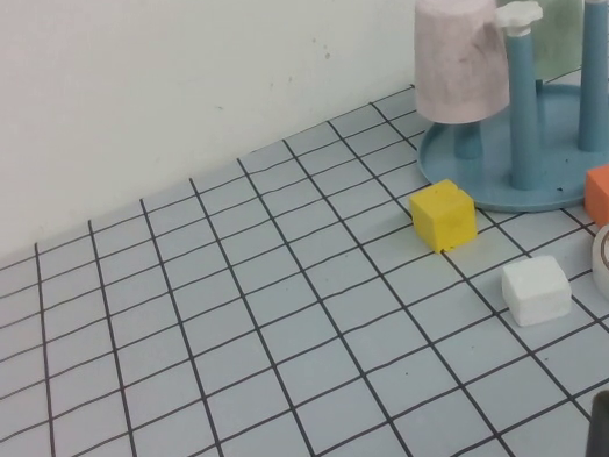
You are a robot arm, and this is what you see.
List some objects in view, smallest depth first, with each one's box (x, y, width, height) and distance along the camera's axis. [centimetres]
- white cube: [502, 256, 70, 71], 43.3 cm
- yellow cube: [410, 180, 67, 72], 49.5 cm

